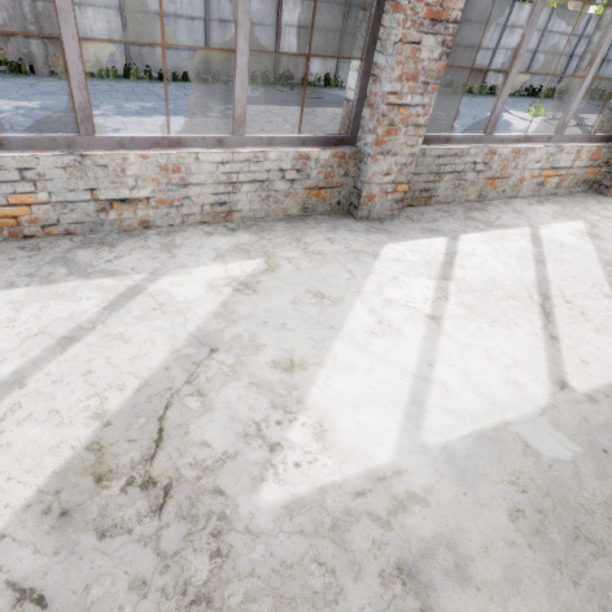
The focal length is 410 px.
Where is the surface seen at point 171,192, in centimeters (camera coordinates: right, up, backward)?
(-125, 103, -386)

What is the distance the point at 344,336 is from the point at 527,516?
1535mm

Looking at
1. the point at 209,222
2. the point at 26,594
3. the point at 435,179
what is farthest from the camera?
the point at 435,179

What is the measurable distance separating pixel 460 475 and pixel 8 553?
7.13 feet

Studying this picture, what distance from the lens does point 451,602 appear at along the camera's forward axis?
1.71 m

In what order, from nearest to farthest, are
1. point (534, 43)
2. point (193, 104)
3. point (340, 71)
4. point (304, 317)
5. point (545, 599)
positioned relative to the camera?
point (545, 599)
point (304, 317)
point (193, 104)
point (340, 71)
point (534, 43)

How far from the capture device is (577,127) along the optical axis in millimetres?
18252

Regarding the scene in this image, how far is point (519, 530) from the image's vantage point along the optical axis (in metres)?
2.02

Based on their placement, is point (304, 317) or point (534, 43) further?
point (534, 43)

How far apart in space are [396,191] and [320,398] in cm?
304

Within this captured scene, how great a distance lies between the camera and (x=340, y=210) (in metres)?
4.85

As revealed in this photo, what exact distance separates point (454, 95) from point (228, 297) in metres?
21.9

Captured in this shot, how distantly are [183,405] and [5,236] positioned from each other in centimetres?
242

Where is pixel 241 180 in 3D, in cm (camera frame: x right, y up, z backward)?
(-63, 120, -410)

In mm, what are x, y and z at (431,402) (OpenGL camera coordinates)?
(791, -623, -2645)

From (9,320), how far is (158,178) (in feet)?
5.75

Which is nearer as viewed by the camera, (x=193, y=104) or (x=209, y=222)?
(x=209, y=222)

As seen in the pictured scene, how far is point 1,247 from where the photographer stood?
11.1 ft

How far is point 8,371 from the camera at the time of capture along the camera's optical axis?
2337mm

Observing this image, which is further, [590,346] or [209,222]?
[209,222]

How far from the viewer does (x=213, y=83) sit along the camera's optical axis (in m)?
16.2

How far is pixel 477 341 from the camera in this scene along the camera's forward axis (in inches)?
128

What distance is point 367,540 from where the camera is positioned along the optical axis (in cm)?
186
